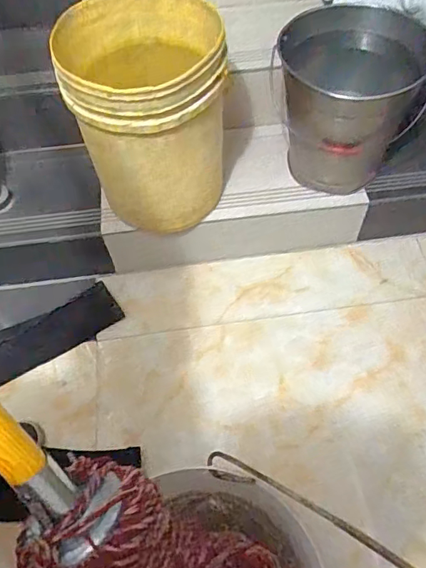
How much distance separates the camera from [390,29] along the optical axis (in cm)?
99.8

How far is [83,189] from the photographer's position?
4.072ft

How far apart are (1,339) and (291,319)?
648 millimetres

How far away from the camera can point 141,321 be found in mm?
1102

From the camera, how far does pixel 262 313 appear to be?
1.097 m

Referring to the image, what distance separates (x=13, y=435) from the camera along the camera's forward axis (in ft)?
0.987

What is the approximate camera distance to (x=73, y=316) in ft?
3.648

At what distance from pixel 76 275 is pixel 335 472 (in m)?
0.724

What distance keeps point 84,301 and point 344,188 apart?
64.0cm

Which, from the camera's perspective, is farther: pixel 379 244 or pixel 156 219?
pixel 379 244

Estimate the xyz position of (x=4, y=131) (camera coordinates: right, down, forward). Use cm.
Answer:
(-47.7, -34.9, 112.4)

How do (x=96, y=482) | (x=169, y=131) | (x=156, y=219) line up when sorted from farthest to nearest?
(x=156, y=219) → (x=169, y=131) → (x=96, y=482)

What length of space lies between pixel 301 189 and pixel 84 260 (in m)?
0.529

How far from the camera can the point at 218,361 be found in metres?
1.044

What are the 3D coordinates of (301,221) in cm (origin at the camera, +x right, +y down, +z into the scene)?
(20.8, -14.5, 113.3)

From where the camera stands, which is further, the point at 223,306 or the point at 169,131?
the point at 223,306

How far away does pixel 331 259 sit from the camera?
115.8cm

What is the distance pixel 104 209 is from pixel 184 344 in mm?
347

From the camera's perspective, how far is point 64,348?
109.7cm

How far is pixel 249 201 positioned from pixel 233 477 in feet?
2.216

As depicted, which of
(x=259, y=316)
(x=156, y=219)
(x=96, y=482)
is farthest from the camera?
(x=259, y=316)

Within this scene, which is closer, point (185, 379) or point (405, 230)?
point (185, 379)

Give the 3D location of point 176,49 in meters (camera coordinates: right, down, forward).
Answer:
(-0.072, -0.456, 0.957)
